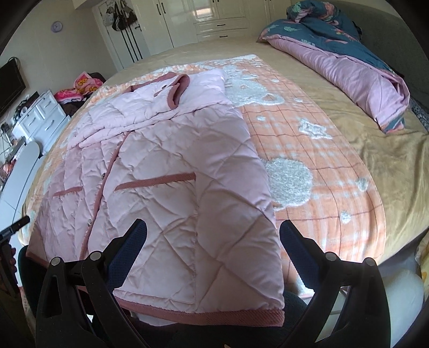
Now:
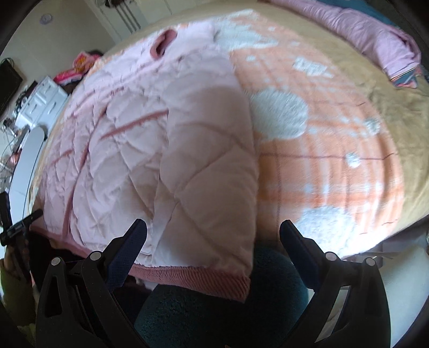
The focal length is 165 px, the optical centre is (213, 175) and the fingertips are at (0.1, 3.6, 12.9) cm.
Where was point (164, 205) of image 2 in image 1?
[208, 266]
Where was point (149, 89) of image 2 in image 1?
[168, 142]
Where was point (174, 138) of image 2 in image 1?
[206, 205]
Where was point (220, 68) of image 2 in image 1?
[240, 133]
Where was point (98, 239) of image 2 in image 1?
[128, 288]
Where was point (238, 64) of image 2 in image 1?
[250, 124]
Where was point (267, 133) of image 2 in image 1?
[281, 202]
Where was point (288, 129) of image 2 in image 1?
[297, 197]
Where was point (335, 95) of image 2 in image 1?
[334, 158]
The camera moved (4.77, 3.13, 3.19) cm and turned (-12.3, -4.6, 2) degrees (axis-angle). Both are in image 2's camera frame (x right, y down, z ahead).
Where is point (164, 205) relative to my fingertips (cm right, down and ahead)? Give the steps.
Same point in image 1: (208, 266)
Lens distortion: large, but it mostly cancels out here
With the camera's turn undone = (208, 266) rotated by (12.3, 4.6, -2) degrees = (223, 224)
Shift in x = 223 - 164 = 59 px
Pixels from centre = 223 - 213 = 10 px
Depth = (focal length * move right - pixels from centre * move ahead) / shift = (165 * 4.77 - 10 * 3.19) / 59 = (787.05 - 31.9) / 59 = 755.15 / 59 = 12.8 cm
Right of the camera = (x - centre x) * depth / focal length = (164 - 213) * 12.8 / 165 = -3.8 cm
Down from the camera = (y - centre y) * depth / focal length = (205 - 175) * 12.8 / 165 = 2.3 cm
Offset = (right, down, depth) - fingertips = (-3.8, 2.3, 12.8) - (0.1, 3.6, 12.9) = (-3.9, -1.3, -0.1) cm
Between the fingers? maybe
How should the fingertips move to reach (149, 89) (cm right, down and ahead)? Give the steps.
Same point in image 1: (168, 142)
Lens distortion: too large to triangulate
Estimated depth ~ 23.4 cm
Right of the camera ~ -10.8 cm
Down from the camera ~ -14.6 cm
Offset = (right, down, depth) - fingertips = (-10.8, -14.6, 23.4) - (0.1, 3.6, 12.9) = (-10.9, -18.2, 10.5) cm
Between the fingers? no
